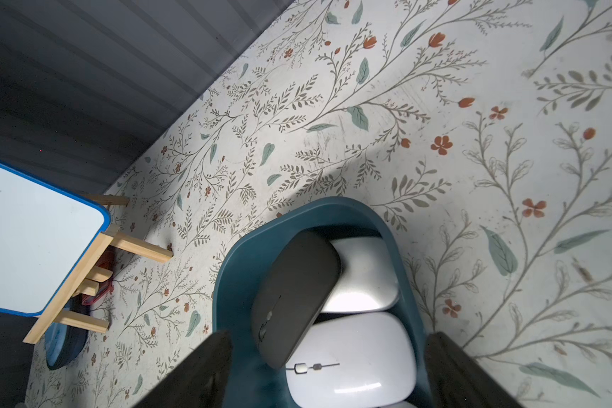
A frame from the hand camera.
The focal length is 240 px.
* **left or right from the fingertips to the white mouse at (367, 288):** Right
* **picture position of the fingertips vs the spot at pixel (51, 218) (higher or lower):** Lower
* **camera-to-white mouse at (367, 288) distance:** 189 millimetres
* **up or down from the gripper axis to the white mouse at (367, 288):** Down
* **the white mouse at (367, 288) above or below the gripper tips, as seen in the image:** Above
